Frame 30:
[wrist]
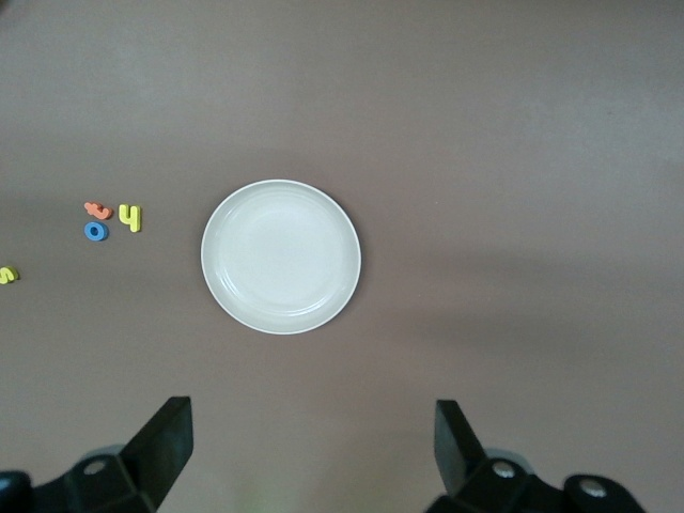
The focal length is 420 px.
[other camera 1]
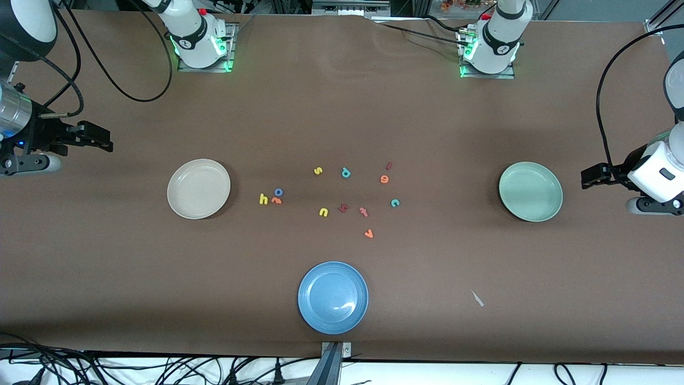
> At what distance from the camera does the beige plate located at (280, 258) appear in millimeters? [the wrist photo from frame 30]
about 534 millimetres
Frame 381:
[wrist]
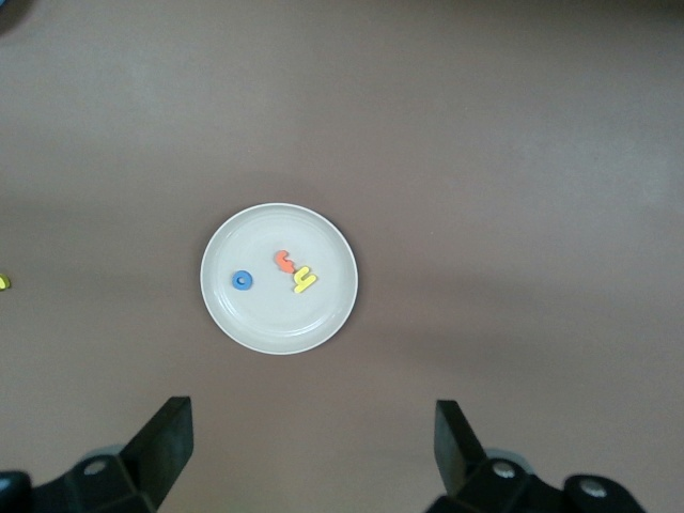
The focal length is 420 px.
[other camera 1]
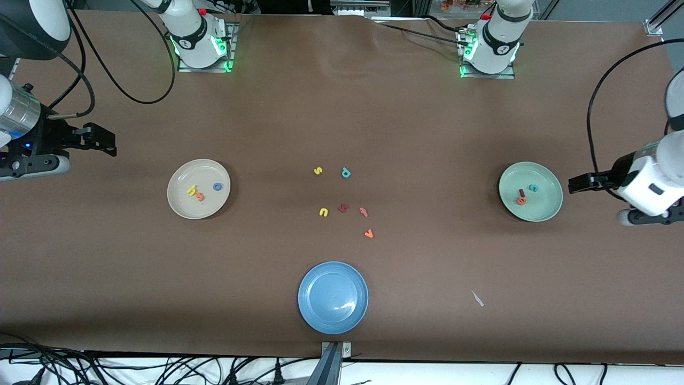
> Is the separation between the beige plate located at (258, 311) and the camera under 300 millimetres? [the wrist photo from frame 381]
no
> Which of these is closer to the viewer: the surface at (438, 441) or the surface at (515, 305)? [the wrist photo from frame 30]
the surface at (438, 441)
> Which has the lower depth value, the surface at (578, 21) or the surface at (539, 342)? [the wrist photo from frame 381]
the surface at (578, 21)
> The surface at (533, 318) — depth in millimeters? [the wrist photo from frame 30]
about 551 millimetres
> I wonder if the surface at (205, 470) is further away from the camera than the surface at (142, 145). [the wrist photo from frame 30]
yes
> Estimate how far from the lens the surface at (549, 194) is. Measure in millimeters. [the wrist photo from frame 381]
about 532 millimetres
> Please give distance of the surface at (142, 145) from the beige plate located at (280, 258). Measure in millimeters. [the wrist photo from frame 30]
about 218 millimetres
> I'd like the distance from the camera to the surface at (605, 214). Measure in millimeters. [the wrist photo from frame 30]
about 517 millimetres
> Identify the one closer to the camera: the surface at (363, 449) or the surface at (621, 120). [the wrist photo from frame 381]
the surface at (621, 120)
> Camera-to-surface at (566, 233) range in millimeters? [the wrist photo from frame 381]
about 542 millimetres
